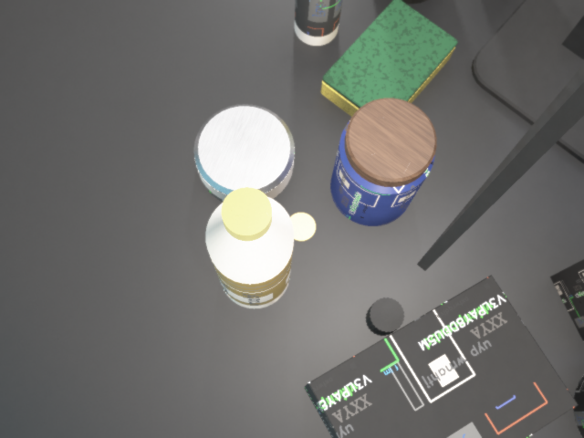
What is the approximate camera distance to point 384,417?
1.499ft

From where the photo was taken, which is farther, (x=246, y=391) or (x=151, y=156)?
(x=151, y=156)

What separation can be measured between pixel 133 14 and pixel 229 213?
0.327m

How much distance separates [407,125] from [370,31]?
154mm

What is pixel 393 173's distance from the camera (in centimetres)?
46.5

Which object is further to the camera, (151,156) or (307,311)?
(151,156)

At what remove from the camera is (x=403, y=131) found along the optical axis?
47.5 cm

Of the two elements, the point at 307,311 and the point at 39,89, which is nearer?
the point at 307,311

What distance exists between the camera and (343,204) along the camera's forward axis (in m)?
0.545

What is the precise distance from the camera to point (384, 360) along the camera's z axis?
18.43 inches

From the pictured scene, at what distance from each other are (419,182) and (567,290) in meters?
0.167

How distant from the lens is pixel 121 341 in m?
0.535

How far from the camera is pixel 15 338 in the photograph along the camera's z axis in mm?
533

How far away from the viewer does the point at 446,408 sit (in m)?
0.460

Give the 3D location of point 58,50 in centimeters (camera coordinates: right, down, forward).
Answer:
(-21.7, -15.7, 61.1)

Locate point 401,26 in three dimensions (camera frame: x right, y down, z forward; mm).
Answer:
(100, -174, 594)

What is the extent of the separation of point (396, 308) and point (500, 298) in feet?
0.268
